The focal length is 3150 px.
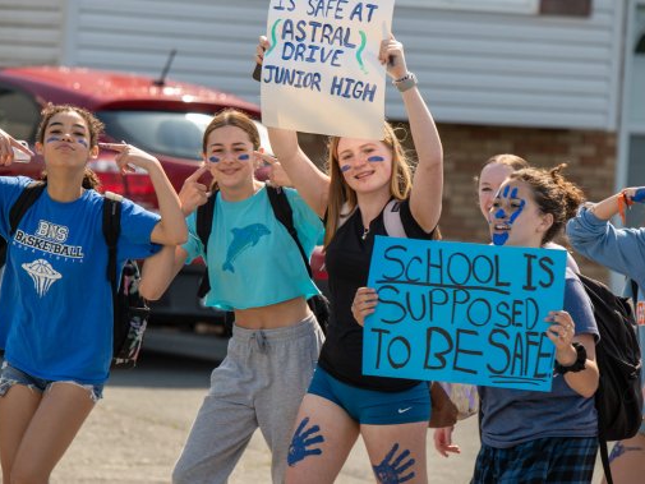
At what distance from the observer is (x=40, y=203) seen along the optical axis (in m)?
11.3

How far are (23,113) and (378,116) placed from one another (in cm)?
931

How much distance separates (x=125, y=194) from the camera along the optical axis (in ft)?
59.7

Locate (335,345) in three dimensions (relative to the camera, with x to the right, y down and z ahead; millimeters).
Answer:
(42, 342, 10438)

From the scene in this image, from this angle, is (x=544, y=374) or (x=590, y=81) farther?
(x=590, y=81)

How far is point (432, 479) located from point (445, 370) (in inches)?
227

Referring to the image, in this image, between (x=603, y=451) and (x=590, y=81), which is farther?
(x=590, y=81)

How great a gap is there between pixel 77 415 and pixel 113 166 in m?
7.44

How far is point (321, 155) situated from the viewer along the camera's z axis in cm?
2780

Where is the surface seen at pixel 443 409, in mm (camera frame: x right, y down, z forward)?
(417, 575, 10831)

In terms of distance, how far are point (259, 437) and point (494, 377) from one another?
7537 millimetres

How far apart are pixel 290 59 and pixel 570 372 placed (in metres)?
2.05

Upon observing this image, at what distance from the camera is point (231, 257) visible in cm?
1137

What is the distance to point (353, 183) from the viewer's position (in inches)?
418

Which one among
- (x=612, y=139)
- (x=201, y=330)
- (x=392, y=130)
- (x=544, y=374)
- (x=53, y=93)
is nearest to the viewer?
(x=544, y=374)

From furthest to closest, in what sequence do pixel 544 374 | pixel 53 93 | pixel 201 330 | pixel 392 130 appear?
pixel 201 330 → pixel 53 93 → pixel 392 130 → pixel 544 374

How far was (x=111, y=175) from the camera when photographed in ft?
59.8

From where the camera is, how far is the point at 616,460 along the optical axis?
12008 mm

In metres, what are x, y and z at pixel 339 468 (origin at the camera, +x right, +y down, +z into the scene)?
(0.05, 0.74, 10.36)

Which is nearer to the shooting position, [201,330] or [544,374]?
[544,374]

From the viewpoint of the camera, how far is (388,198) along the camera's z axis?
1065 centimetres

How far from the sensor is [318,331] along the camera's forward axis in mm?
11541

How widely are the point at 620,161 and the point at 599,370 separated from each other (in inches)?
763
